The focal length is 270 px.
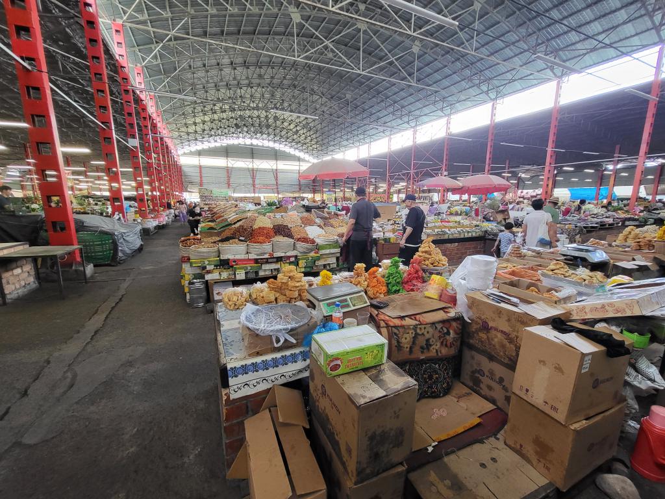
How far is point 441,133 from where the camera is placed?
24.8m

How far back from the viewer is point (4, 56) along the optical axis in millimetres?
9570

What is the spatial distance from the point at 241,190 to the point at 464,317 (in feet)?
140

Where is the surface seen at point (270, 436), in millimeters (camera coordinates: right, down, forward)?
(-365, 1104, 1573)

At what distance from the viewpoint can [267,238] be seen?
200 inches

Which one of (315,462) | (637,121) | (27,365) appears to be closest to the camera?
(315,462)

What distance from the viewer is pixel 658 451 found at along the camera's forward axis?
5.68 feet

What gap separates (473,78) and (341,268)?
18.4 meters

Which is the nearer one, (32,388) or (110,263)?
(32,388)

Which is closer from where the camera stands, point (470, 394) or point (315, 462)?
point (315, 462)

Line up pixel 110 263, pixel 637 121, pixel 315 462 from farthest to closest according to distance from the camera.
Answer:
pixel 637 121
pixel 110 263
pixel 315 462

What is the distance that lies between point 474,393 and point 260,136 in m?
39.5

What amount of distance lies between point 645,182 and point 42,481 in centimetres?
4087

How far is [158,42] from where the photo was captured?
49.6 ft

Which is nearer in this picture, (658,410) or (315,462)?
(315,462)

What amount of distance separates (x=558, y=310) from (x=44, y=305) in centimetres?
727

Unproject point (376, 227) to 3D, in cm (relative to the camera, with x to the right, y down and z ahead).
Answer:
(127, -65, 776)

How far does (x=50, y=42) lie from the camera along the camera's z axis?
10477mm

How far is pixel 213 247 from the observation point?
4.69 meters

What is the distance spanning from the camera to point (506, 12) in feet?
36.3

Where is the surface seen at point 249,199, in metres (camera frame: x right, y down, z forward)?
(-9.59, -5.78, 30.67)

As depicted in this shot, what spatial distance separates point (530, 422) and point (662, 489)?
99 cm

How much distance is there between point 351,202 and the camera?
2434 centimetres
